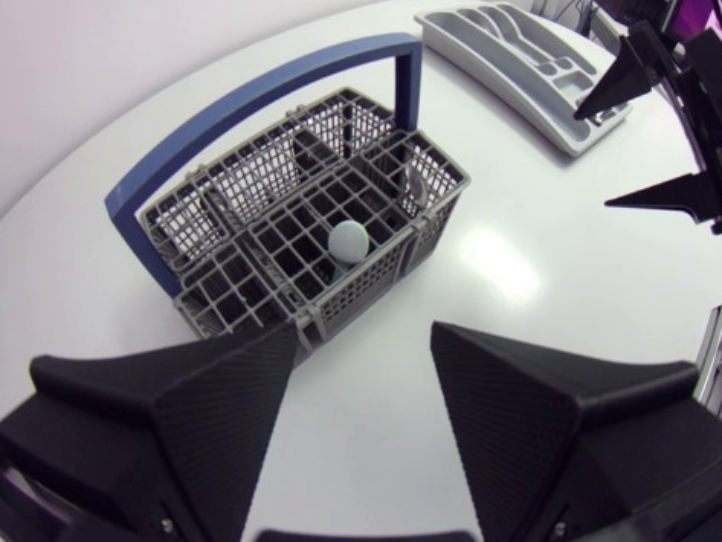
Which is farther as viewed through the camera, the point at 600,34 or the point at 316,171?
the point at 600,34

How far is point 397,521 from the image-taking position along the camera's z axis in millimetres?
250

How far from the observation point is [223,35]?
474 mm

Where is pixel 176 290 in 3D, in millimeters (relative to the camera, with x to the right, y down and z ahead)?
(-119, 15, 202)

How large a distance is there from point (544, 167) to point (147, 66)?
2.102 ft

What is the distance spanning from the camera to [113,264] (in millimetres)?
338

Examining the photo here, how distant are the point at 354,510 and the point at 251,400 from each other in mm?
257

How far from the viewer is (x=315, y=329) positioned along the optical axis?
254mm

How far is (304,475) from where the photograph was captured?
0.874ft

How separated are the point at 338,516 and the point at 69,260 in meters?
0.437

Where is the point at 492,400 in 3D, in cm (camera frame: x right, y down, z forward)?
(2.9, 2.9, 6.9)

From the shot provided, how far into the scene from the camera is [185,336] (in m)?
0.312

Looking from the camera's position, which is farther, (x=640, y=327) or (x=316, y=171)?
(x=640, y=327)

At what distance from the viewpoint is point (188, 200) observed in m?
0.230

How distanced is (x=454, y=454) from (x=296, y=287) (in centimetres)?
20.7

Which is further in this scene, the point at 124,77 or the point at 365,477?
the point at 124,77

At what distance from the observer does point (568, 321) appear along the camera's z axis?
1.068ft

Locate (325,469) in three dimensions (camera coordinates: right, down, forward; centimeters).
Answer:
(-3.1, 17.6, 26.9)

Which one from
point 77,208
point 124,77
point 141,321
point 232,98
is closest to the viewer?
point 232,98

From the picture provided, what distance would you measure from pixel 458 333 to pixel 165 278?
0.175 meters

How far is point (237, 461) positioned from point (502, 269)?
337mm

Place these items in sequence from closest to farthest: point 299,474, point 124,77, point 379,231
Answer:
point 379,231 → point 299,474 → point 124,77

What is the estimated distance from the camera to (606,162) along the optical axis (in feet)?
1.387
